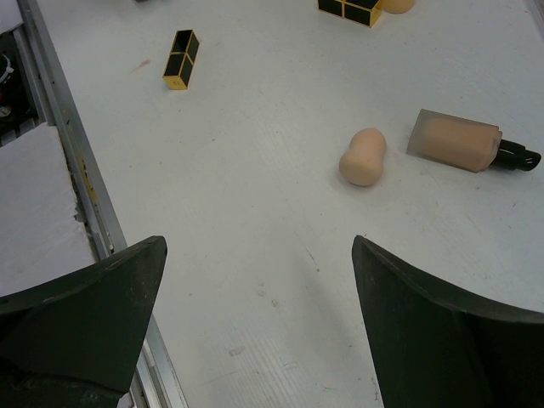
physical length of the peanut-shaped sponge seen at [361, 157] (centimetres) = 5.3
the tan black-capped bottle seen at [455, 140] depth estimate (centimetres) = 28.0
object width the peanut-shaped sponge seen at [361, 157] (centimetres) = 3.5
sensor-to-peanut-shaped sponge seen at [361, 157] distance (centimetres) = 28.8
